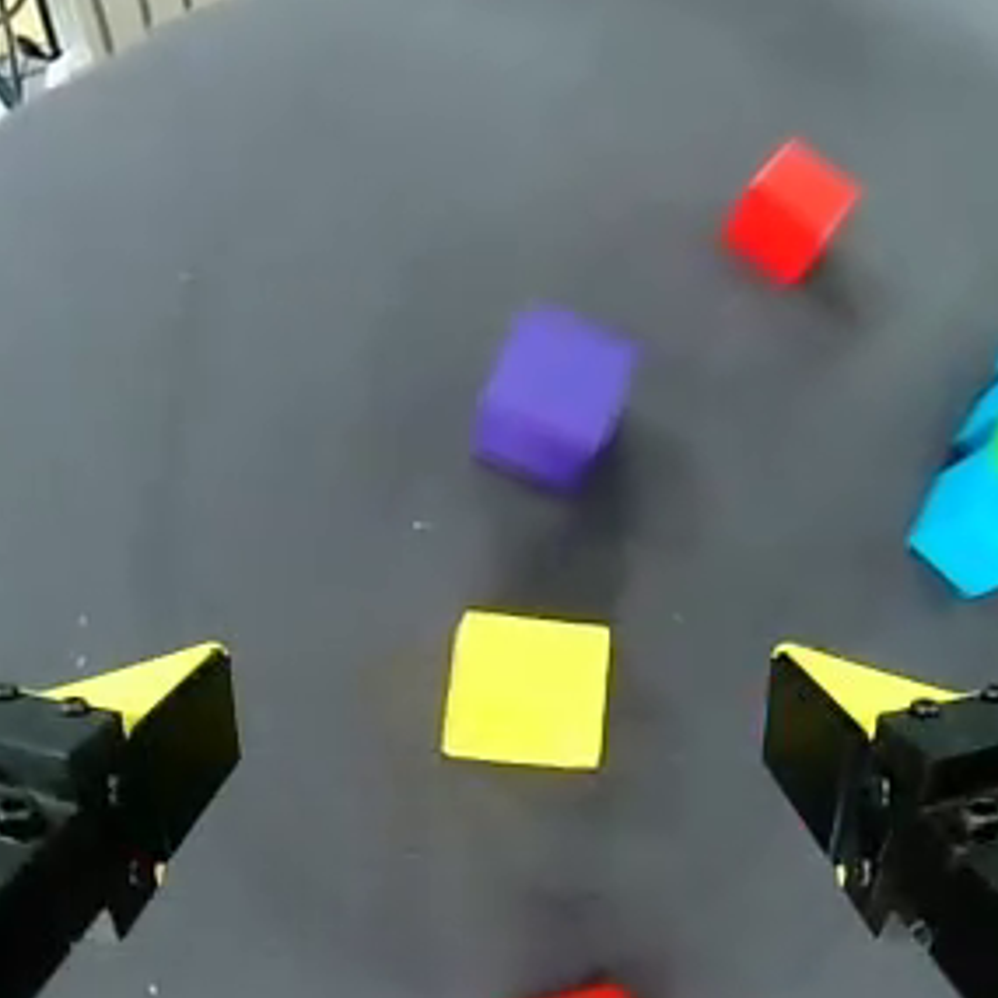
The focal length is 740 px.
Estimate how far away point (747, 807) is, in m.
0.16
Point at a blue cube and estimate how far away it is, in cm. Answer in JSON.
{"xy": [975, 530], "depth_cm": 18.0}
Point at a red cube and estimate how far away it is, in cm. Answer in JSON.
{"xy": [796, 197], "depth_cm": 21.3}
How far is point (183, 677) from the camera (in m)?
0.09
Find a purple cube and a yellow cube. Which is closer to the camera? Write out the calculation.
Purple cube: pixel (555, 397), depth ≈ 16.8 cm
Yellow cube: pixel (523, 670), depth ≈ 13.9 cm
Depths: 13.9 < 16.8
Closer: yellow cube
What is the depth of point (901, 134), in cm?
28.6
